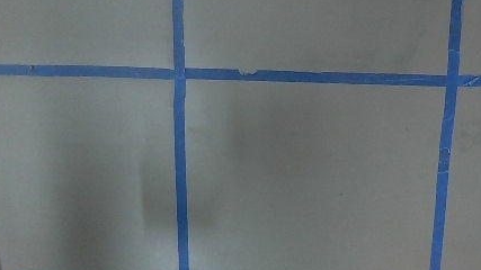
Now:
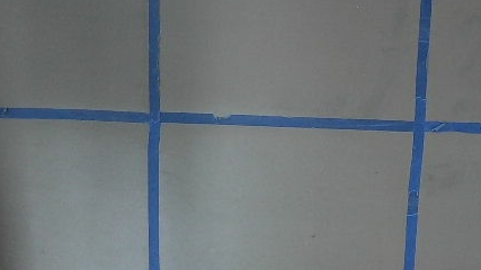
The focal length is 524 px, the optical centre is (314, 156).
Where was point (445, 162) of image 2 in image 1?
[478, 118]
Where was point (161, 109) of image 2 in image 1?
[186, 65]
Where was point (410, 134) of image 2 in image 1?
[442, 89]
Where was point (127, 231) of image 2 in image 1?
[155, 188]
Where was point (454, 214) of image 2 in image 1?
out of view
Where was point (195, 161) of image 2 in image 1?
[221, 118]
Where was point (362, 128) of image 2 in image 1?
[392, 83]
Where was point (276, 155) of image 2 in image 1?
[303, 112]
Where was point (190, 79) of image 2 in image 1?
[215, 33]
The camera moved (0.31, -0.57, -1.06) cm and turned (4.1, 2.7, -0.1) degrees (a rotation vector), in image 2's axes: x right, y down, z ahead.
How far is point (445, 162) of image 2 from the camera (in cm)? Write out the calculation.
Same point in image 1: (478, 118)
Lens distortion: small
Corrected for the turn = (478, 118) rotated by (-4.1, -2.7, 0.1) degrees = (451, 156)
Shift in x = 451 − 445 = 6 px, too small to triangulate
Depth ≈ 48.8 cm
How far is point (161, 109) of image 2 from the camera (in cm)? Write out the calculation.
Same point in image 1: (186, 65)
Lens distortion: small
Corrected for the turn = (186, 65) rotated by (-4.1, -2.7, 0.1) degrees = (161, 102)
Shift in y = 102 − 109 = -7 px, too small to triangulate
Depth ≈ 48.5 cm
